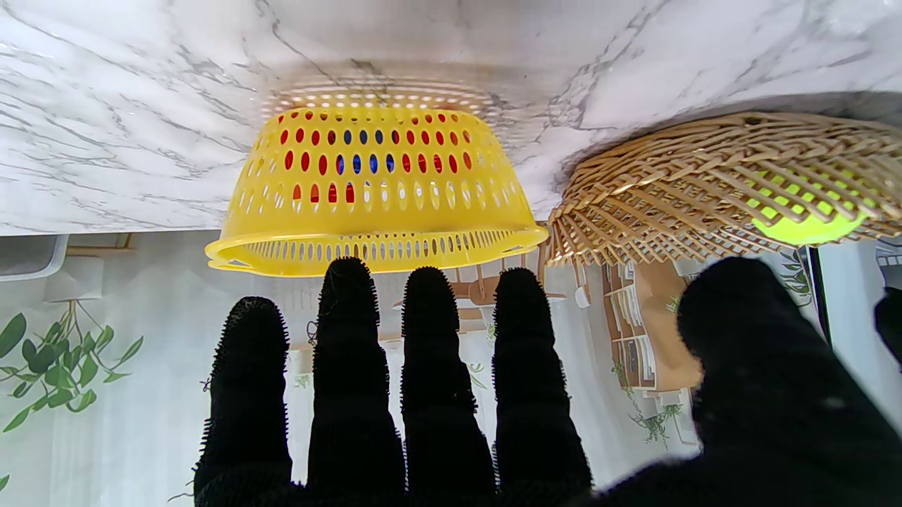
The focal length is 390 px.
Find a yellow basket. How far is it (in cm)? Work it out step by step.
Position in the image: (377, 184)
Opposite edges: (232, 195), (518, 182)
Size in pixels = √((518 - 232)² + (195 - 182)²) = 286 px
True size ≈ 12.7 cm
Depth = focal length × true size / size in pixels = 390 × 12.7 / 286 = 17.3 cm
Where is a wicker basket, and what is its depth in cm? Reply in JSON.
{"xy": [665, 198], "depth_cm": 22.8}
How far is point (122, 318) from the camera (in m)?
0.568
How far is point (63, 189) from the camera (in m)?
0.266
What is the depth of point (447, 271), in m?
0.742
